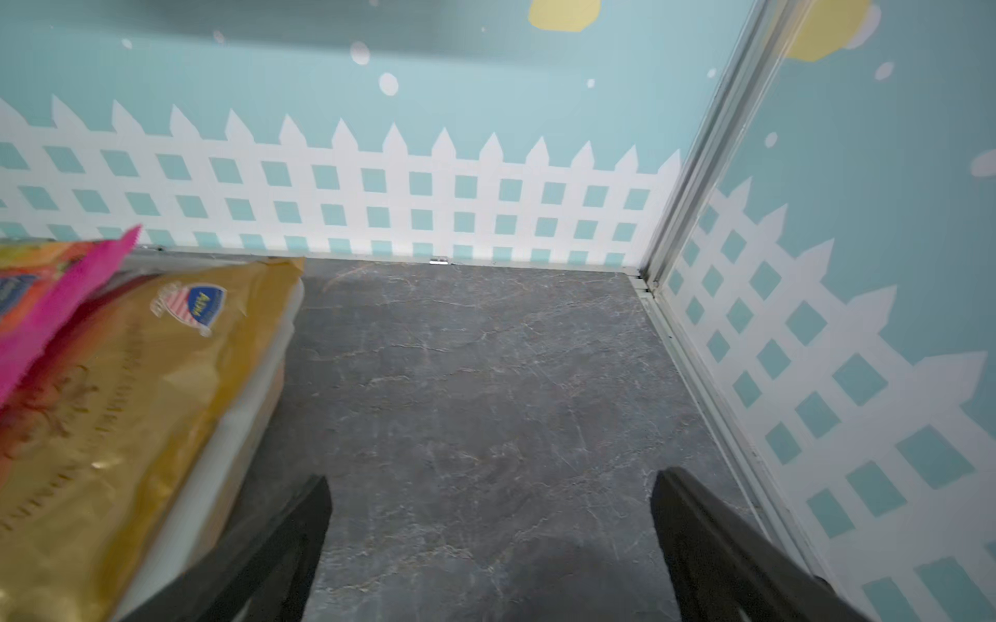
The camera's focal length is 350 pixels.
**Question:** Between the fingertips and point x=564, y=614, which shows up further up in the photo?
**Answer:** the fingertips

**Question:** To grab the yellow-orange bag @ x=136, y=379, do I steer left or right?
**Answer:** left

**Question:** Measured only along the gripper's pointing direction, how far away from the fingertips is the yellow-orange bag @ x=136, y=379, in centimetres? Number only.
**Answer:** 8

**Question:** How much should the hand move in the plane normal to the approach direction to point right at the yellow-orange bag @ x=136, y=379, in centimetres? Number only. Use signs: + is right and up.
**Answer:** (-19, -3)

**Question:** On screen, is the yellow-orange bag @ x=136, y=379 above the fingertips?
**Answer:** yes

